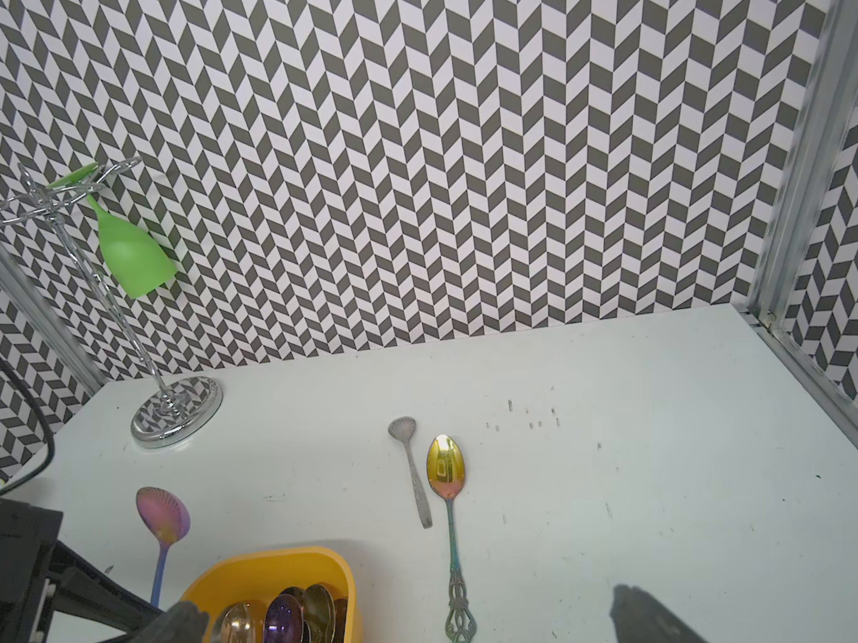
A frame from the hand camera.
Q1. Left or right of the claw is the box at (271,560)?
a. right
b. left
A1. b. left

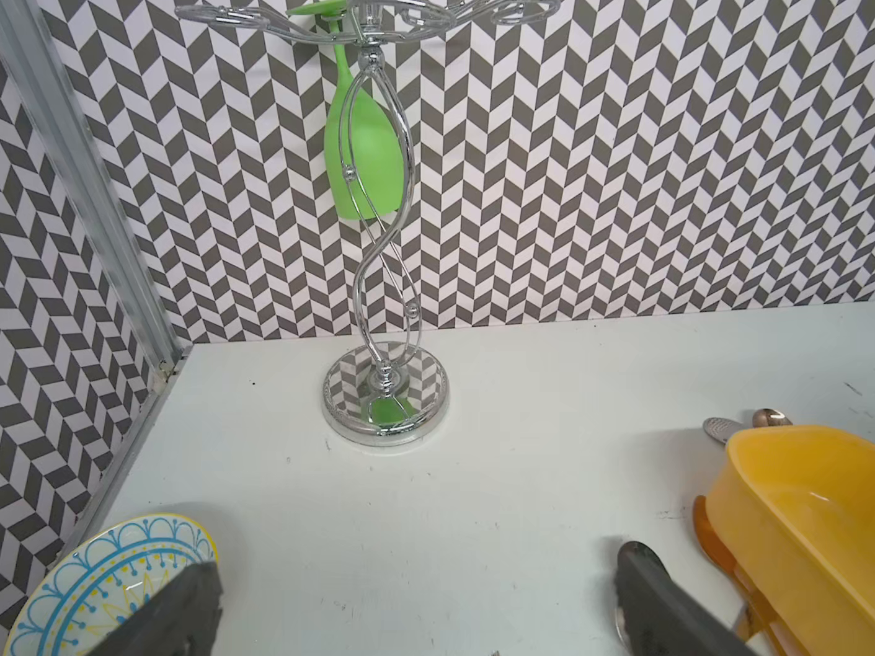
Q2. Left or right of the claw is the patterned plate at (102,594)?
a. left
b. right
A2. a. left

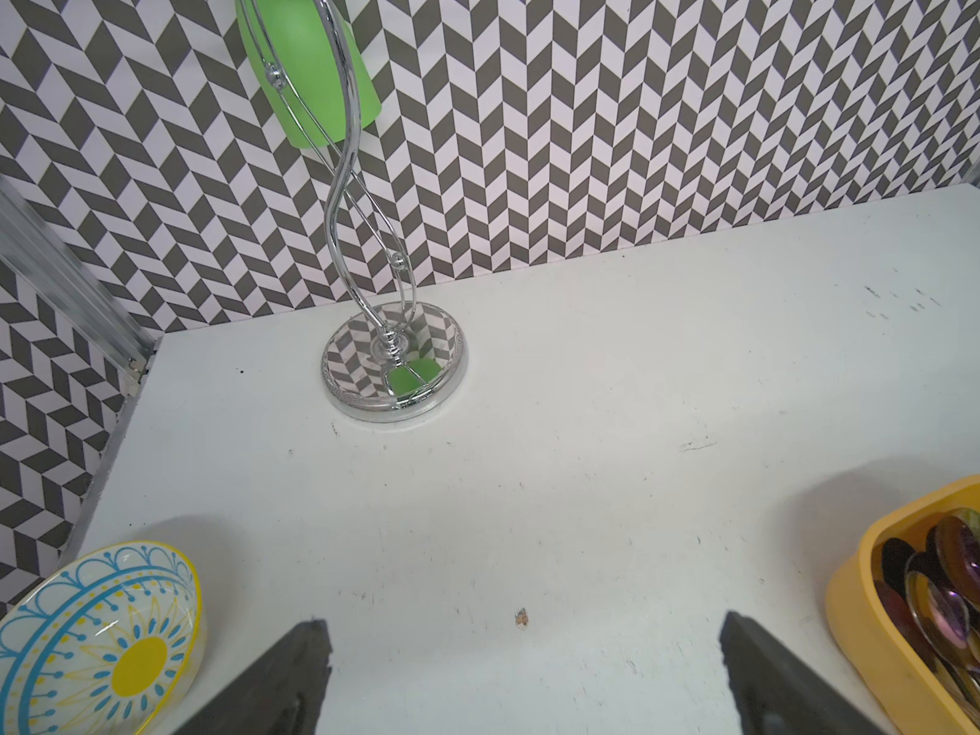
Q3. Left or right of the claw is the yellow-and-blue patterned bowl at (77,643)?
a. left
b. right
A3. a. left

